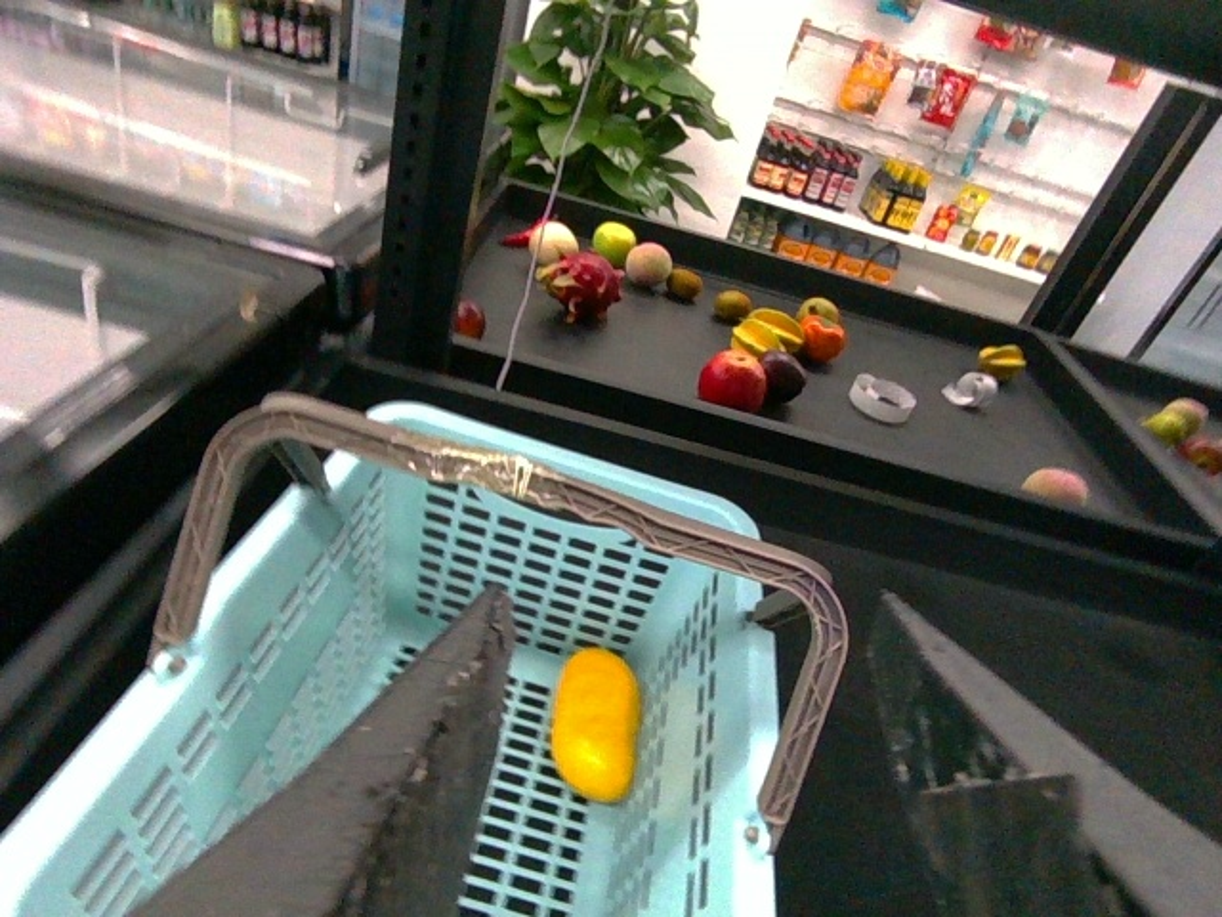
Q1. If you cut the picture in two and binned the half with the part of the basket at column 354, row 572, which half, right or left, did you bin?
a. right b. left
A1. b

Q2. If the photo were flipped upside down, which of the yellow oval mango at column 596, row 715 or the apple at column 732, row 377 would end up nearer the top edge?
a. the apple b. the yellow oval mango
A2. b

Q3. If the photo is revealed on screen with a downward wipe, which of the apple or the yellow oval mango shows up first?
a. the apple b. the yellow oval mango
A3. a

